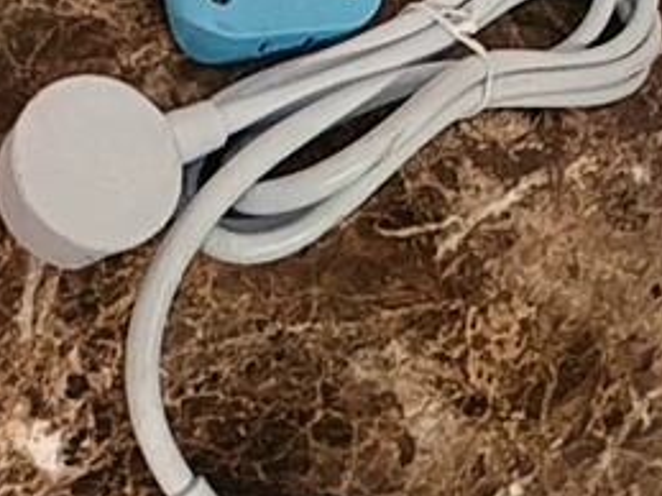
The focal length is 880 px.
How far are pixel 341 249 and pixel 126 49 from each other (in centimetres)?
7.4

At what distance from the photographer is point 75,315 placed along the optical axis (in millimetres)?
192

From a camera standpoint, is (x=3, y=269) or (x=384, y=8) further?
(x=384, y=8)

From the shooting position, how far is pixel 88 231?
16.2cm

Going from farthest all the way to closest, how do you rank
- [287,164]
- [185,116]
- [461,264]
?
1. [461,264]
2. [287,164]
3. [185,116]

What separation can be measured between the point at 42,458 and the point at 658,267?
7.55 inches

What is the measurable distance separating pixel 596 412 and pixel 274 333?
0.100m

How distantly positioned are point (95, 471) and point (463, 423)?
0.096 metres

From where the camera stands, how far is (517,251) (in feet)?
0.802

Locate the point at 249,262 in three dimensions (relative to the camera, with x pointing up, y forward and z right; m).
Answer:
(-0.003, 0.192, -0.018)

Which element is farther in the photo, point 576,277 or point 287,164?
point 576,277

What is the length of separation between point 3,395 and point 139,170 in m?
0.058

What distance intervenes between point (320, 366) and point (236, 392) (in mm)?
23

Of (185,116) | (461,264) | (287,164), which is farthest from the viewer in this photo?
(461,264)

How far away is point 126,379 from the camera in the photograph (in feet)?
0.577

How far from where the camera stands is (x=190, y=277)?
20.5 centimetres

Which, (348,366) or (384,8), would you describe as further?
(384,8)

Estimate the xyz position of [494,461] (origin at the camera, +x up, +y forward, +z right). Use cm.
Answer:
(-5.6, 22.4, 4.3)

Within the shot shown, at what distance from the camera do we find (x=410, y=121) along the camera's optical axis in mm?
192

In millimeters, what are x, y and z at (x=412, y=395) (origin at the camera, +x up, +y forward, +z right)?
(-37, 220, 21)

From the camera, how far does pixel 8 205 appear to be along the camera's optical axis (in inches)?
6.43

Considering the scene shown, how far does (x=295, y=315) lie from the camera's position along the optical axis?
0.699ft

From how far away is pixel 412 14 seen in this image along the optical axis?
22.5 centimetres
